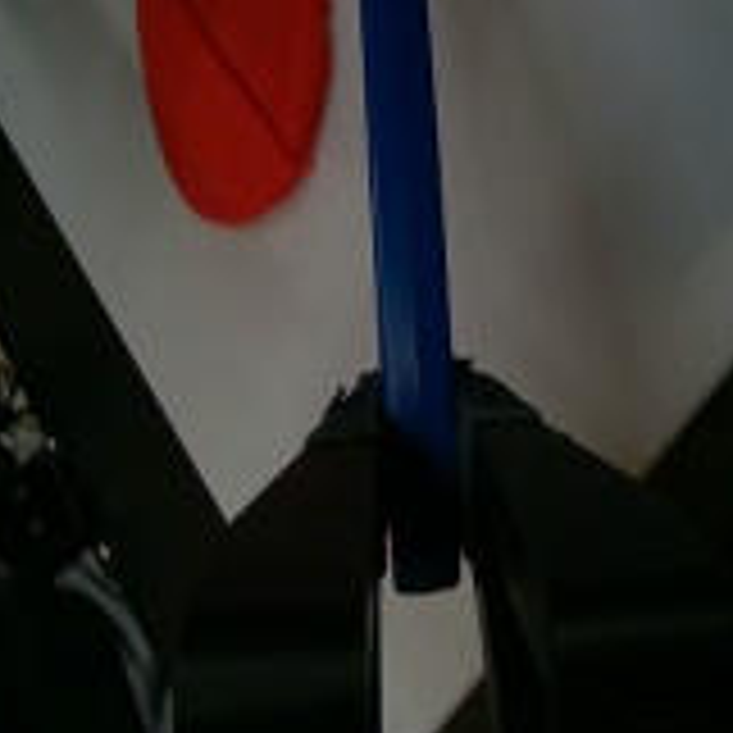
Q1. Is it pixel column 644, row 52 or pixel column 211, row 594 that's farther from the camera?
A1. Pixel column 644, row 52 is deeper.

Q2. State how much farther from the camera pixel column 97, row 525 is than pixel column 79, row 52. Round it.
A2. The gap is 6 centimeters.

Q3. What's the distance from my viewpoint to the pizza cutter @ column 398, row 152? Round it.
A3. 13 centimeters from the camera.

Q4. What distance is pixel column 475, row 138 from the camera at? Round it.
A4. Pixel column 475, row 138 sits about 21 centimeters away.

Q5. In this picture, how far from the camera is pixel column 97, row 334? Round it.
A5. Pixel column 97, row 334 sits about 37 centimeters away.

Q6. Camera distance of pixel column 439, row 616? Round it.
A6. Close to 25 centimeters.

Q7. So how far is pixel column 97, row 334 from the pizza cutter @ column 398, row 152? Round it.
A7. That's roughly 28 centimeters.

Q8. I'd like to know the distance between pixel column 79, row 52 and pixel column 439, row 616. Round it.
A8. approx 25 centimeters

